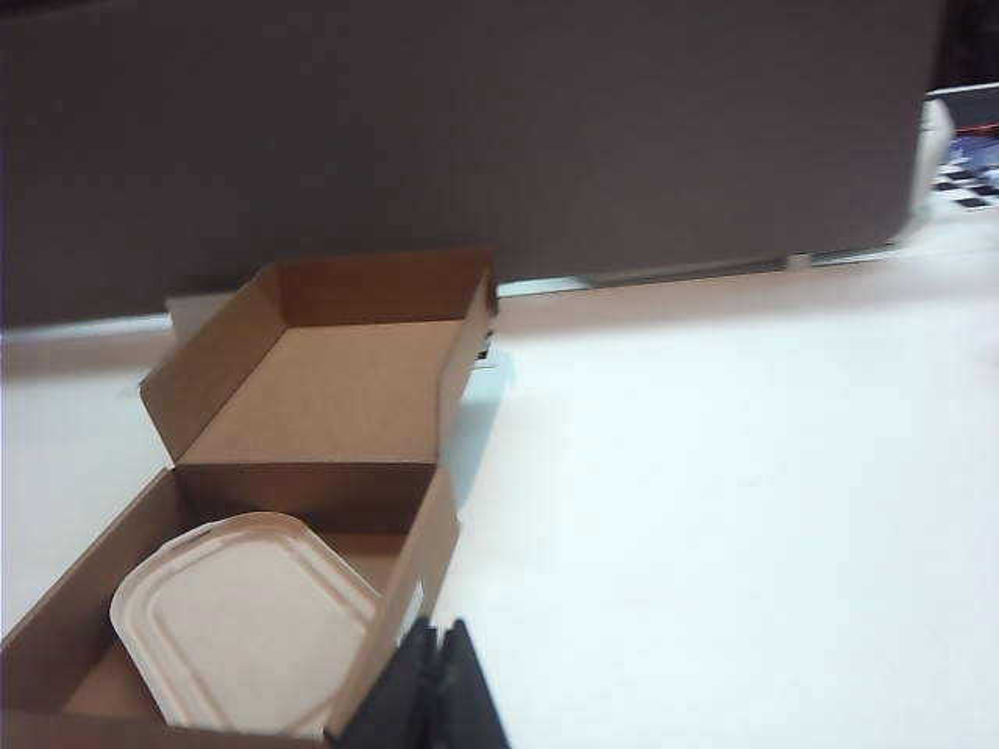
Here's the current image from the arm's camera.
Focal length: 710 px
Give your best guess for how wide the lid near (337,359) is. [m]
0.218 m
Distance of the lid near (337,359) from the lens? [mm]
584 mm
